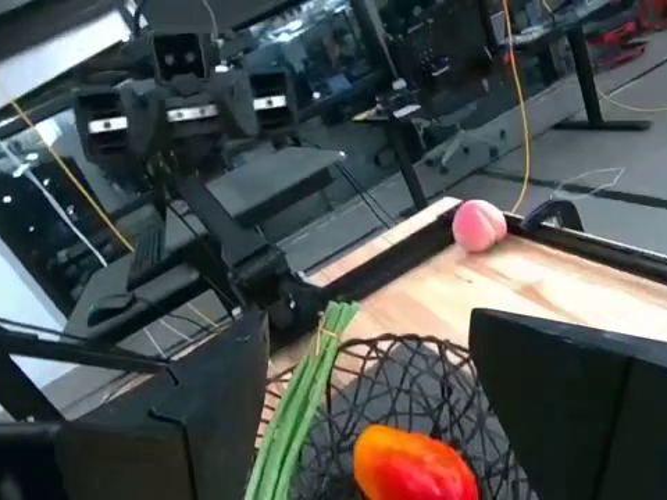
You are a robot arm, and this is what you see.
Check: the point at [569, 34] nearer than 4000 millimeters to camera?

yes

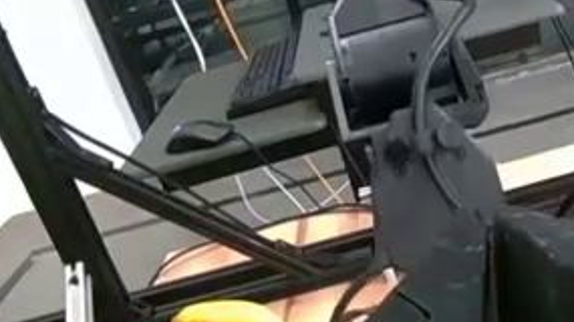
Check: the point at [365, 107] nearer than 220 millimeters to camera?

no

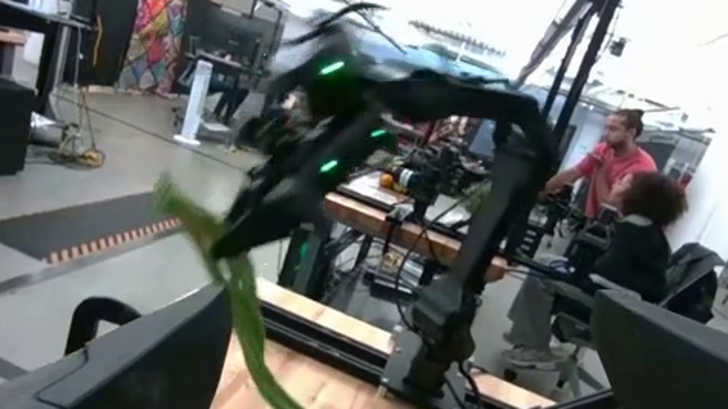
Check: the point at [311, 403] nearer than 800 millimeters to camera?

yes

